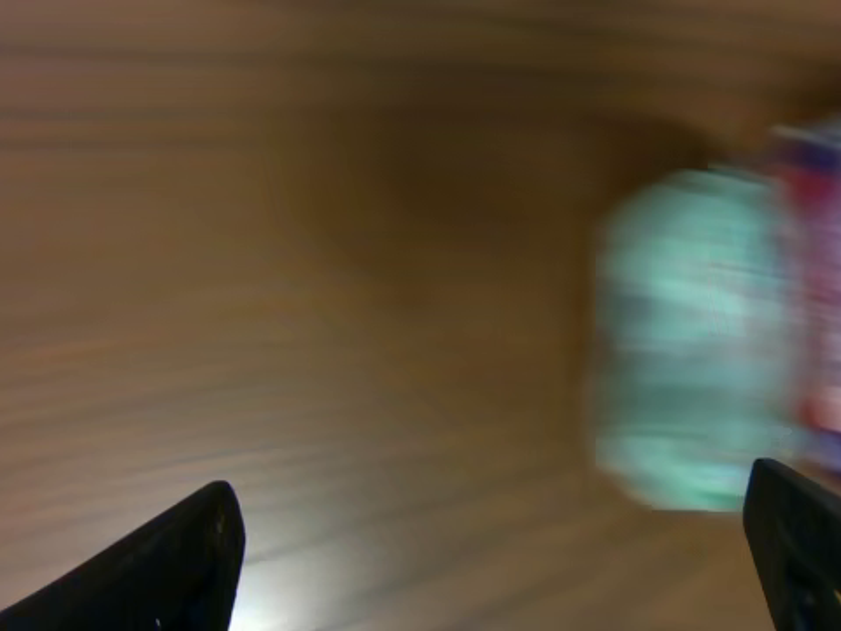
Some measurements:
- lateral correction for the pale green packet seen at (699, 326): 0.067 m to the right.
- the pale green packet seen at (699, 326) depth value: 0.173 m.
